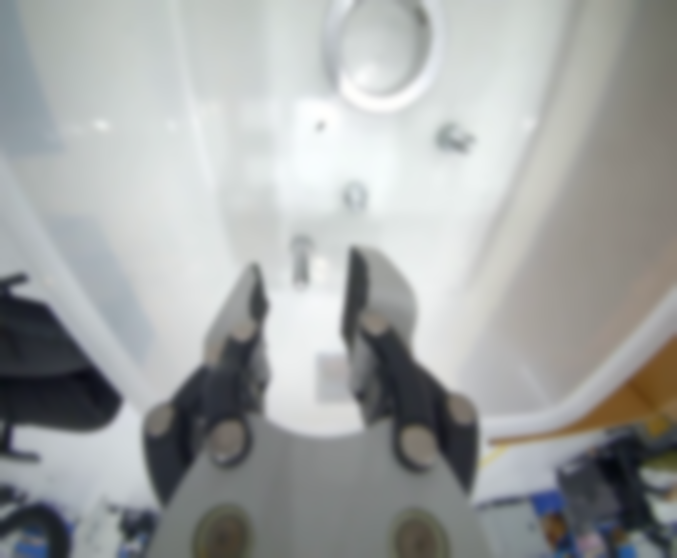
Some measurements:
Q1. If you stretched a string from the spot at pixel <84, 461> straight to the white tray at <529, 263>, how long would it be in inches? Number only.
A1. 137.6

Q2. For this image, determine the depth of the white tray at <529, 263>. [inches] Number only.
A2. 6.3

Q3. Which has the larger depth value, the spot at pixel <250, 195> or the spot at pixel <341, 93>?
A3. spot at pixel <250, 195>

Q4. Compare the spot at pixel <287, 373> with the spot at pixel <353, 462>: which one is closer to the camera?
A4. spot at pixel <353, 462>

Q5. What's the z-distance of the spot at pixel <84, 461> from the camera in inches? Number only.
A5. 84.0

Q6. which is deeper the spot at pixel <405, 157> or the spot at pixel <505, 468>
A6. spot at pixel <505, 468>

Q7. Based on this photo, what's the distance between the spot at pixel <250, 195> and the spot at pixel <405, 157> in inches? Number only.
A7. 3.5

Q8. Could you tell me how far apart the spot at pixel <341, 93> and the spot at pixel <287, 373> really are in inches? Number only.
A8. 9.3

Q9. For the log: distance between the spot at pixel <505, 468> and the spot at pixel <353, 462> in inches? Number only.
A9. 174.2

